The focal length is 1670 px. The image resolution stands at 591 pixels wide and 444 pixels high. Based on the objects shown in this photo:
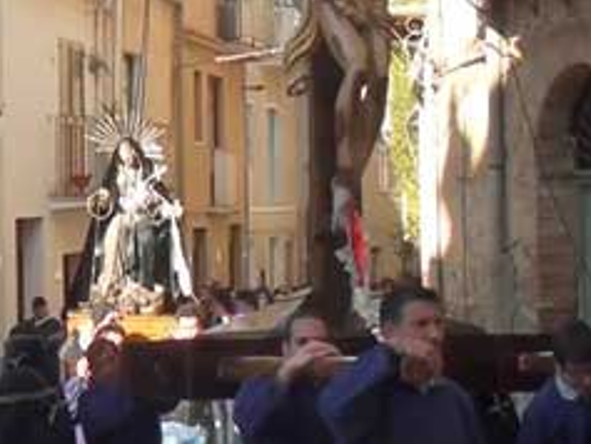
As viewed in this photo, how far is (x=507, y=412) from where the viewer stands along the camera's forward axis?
7375mm

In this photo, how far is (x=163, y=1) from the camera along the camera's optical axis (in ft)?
94.4

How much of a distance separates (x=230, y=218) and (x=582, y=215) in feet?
65.3

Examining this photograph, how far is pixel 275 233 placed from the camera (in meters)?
35.2

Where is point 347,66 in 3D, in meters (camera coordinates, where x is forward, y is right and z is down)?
(6.70, 0.21, -0.62)

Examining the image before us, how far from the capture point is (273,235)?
35049 millimetres

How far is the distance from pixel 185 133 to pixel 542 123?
1763cm

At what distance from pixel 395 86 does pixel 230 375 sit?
12.3 metres

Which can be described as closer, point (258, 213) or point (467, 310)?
point (467, 310)

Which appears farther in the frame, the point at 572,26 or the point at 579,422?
the point at 572,26

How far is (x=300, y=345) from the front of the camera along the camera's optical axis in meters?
5.79

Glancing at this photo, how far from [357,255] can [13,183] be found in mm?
14755

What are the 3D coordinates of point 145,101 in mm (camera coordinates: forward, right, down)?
(27171, -2440, -1976)

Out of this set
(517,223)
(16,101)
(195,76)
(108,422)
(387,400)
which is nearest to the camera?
(387,400)

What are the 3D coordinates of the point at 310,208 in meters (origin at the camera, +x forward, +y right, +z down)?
(7.02, 0.06, -0.06)

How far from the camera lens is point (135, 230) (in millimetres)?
16243

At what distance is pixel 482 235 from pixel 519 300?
894mm

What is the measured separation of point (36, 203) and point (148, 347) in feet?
51.0

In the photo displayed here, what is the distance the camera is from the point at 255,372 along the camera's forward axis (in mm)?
5901

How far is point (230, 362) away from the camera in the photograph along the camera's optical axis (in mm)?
6080

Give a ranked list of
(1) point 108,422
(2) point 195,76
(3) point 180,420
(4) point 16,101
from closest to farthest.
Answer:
1. (1) point 108,422
2. (3) point 180,420
3. (4) point 16,101
4. (2) point 195,76

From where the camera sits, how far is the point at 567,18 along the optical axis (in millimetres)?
11985

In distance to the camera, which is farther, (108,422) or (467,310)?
(467,310)
